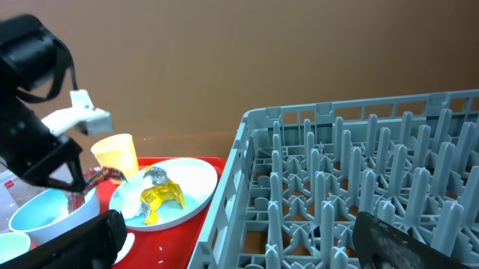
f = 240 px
Query: The yellow cup @ (114, 152) closer than 10 inches to the fingertips?
Result: No
